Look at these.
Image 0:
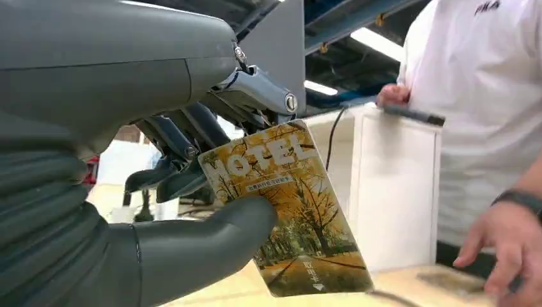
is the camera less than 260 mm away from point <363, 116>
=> no
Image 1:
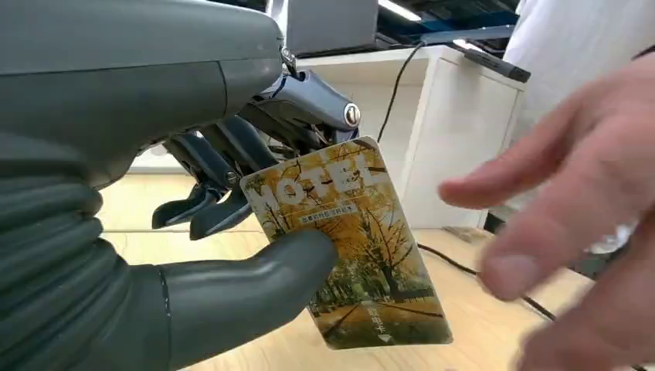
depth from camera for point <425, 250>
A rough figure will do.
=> From the viewpoint of this photo, point <425, 250> is 406 mm away.
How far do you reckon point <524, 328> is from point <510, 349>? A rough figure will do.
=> Taking depth into account, point <524, 328> and point <510, 349> are 45 mm apart.
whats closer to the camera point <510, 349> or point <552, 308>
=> Of point <552, 308> and point <510, 349>, the one nearer the lens is point <510, 349>.
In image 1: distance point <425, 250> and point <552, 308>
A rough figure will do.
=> The distance of point <425, 250> from point <552, 308> is about 136 mm.
